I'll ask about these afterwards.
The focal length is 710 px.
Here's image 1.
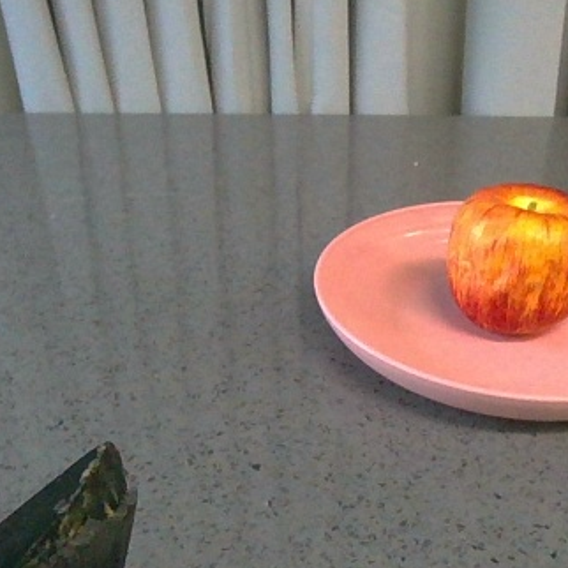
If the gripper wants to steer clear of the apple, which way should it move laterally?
left
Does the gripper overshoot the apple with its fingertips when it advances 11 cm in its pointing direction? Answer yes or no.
No.
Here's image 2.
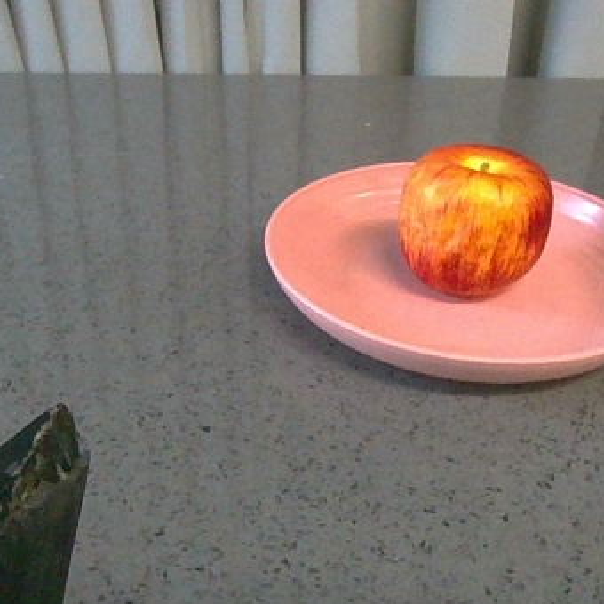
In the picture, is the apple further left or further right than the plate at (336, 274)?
right
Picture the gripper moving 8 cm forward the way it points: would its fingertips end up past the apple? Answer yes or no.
No.
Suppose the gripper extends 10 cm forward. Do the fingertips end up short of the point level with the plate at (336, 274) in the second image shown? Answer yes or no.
Yes.
